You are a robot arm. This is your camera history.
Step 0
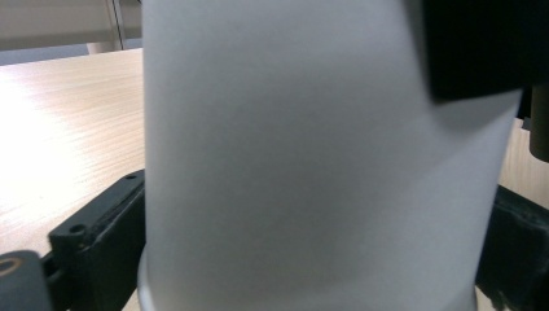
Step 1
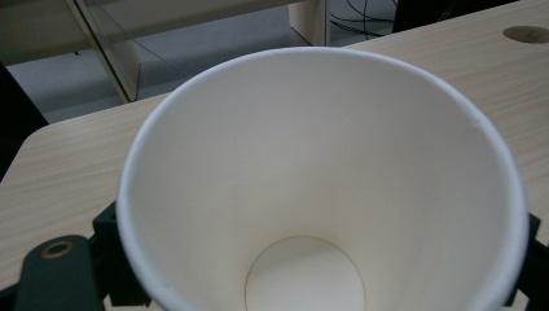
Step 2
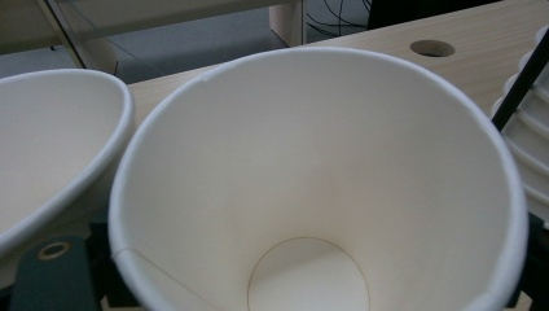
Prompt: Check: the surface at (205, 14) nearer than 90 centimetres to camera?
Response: No

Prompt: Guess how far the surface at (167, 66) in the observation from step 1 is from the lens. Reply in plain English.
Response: Depth: 180.9 centimetres.

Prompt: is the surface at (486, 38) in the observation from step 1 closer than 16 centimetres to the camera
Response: No

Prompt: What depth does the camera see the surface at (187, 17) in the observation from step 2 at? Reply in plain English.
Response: Depth: 145.3 centimetres.

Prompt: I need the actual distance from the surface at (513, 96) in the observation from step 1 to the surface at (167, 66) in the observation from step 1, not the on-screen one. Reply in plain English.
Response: Straight line: 187.9 centimetres.

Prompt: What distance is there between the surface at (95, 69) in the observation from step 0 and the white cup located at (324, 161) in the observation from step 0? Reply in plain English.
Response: Close to 44.7 centimetres.

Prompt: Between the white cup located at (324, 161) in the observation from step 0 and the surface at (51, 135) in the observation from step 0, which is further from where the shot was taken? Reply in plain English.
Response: The surface at (51, 135) in the observation from step 0 is more distant.

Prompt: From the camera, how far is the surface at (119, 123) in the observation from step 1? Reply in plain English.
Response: That's 27.1 centimetres.

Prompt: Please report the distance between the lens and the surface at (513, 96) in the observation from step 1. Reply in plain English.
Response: About 24.5 centimetres.

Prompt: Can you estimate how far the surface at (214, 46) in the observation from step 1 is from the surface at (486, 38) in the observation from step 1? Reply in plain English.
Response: About 189.6 centimetres apart.

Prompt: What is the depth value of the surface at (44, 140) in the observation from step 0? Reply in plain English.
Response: 24.8 centimetres, roughly.

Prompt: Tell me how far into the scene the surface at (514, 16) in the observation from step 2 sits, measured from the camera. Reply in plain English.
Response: The surface at (514, 16) in the observation from step 2 sits about 40.3 centimetres away.

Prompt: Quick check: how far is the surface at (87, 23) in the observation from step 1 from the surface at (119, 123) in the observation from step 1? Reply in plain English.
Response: It's about 133.3 centimetres.

